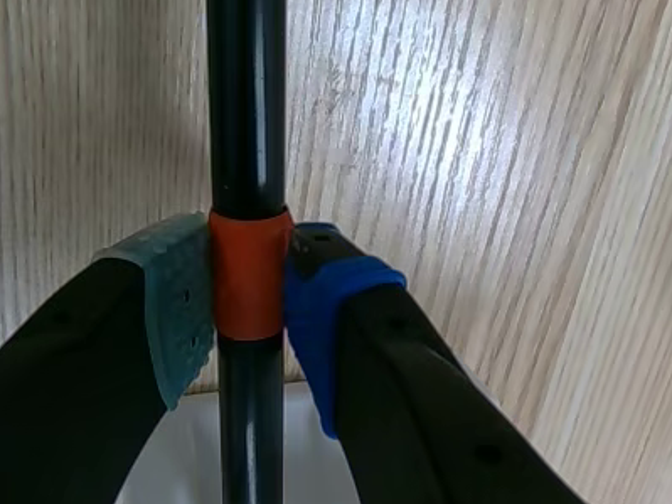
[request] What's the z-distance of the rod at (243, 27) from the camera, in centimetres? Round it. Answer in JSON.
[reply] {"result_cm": 9}
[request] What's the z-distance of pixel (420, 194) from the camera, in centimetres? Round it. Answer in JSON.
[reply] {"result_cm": 15}
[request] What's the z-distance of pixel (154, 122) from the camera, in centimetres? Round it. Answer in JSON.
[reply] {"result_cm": 12}
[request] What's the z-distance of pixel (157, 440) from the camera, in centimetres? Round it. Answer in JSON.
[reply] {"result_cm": 14}
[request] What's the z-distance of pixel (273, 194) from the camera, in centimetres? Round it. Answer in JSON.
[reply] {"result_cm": 10}
